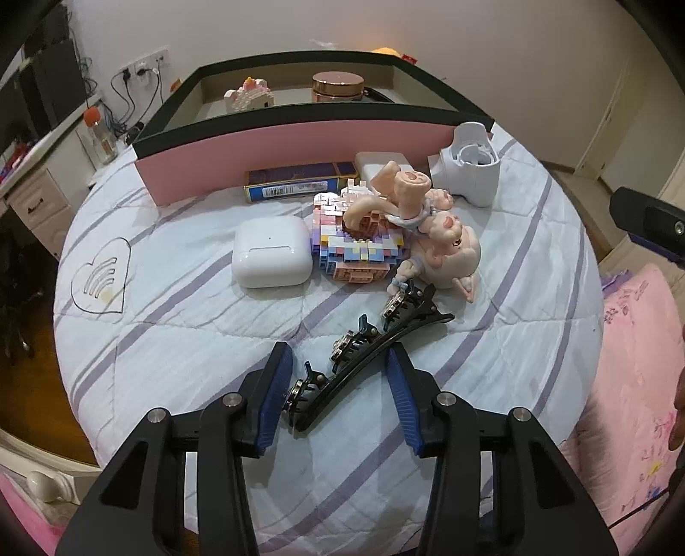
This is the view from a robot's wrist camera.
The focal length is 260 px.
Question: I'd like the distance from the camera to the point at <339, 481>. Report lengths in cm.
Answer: 8.8 cm

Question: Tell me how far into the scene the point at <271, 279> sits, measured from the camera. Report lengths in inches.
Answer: 5.0 in

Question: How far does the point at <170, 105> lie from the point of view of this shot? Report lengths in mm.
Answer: 171 mm

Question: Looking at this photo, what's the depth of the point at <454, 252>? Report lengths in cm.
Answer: 11.8 cm

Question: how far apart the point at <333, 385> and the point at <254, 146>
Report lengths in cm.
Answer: 15.1 cm

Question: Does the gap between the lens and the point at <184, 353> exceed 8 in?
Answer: no

